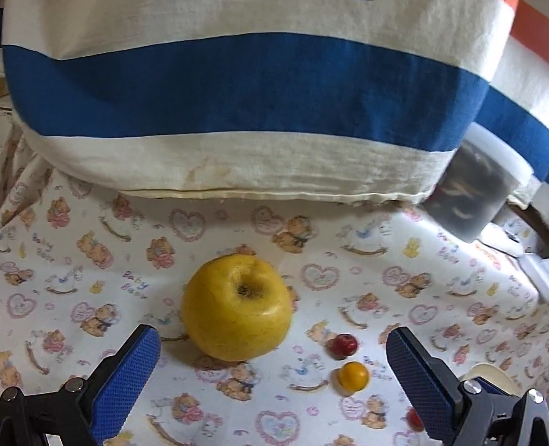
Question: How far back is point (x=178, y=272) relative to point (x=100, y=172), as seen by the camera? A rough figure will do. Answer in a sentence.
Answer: From the camera, point (x=178, y=272) is more distant than point (x=100, y=172) by 10 cm.

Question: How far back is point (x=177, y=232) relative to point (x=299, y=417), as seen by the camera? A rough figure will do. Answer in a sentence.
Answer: From the camera, point (x=177, y=232) is more distant than point (x=299, y=417) by 7 cm.

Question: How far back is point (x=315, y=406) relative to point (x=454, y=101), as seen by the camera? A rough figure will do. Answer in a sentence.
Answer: From the camera, point (x=315, y=406) is more distant than point (x=454, y=101) by 5 cm.

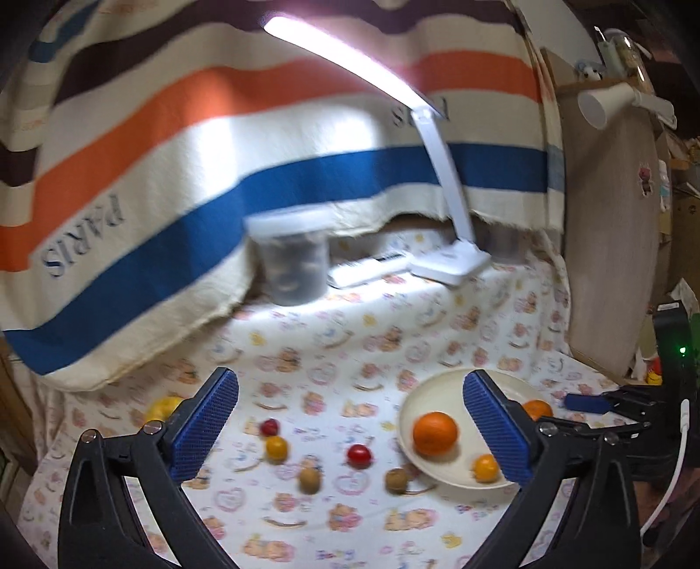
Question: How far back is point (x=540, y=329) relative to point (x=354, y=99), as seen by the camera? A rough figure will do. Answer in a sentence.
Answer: From the camera, point (x=540, y=329) is more distant than point (x=354, y=99) by 11 cm.

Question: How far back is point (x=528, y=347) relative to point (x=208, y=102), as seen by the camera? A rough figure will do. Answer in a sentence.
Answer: From the camera, point (x=528, y=347) is more distant than point (x=208, y=102) by 19 cm.

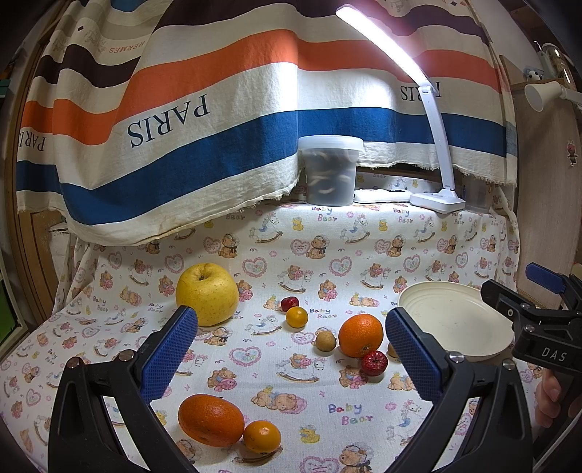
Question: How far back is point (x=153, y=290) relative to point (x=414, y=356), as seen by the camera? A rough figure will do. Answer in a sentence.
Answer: From the camera, point (x=153, y=290) is more distant than point (x=414, y=356) by 25 cm.

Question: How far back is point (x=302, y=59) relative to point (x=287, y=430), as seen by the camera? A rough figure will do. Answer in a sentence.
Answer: From the camera, point (x=302, y=59) is more distant than point (x=287, y=430) by 15 cm.

